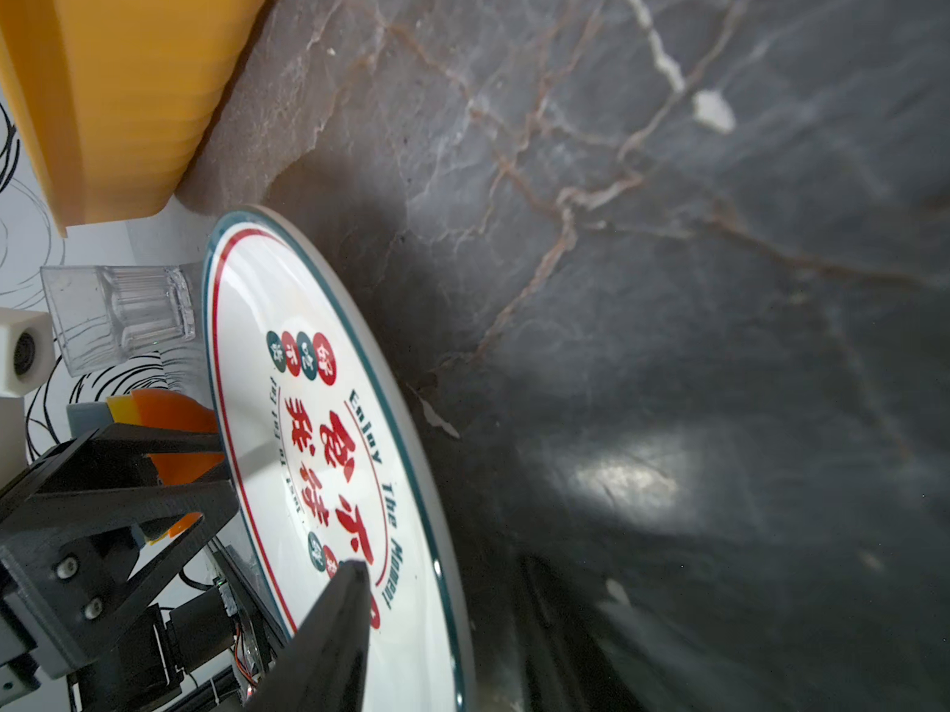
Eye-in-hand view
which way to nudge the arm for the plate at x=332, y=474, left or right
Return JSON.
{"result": "left"}
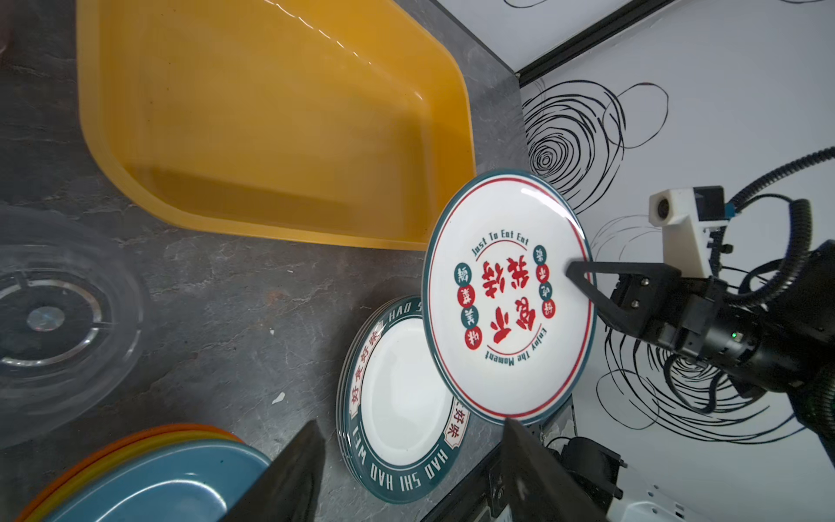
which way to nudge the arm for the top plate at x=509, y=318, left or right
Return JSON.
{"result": "right"}
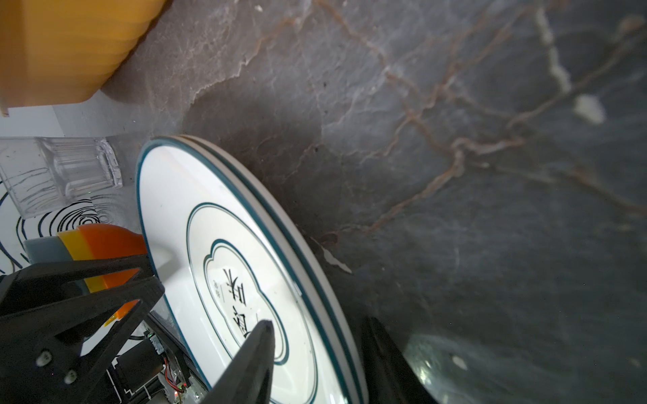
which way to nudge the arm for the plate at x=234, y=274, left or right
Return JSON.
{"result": "left"}
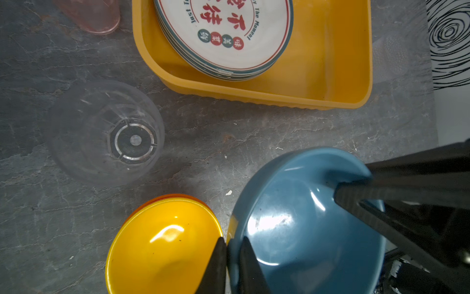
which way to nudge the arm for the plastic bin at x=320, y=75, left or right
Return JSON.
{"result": "right"}
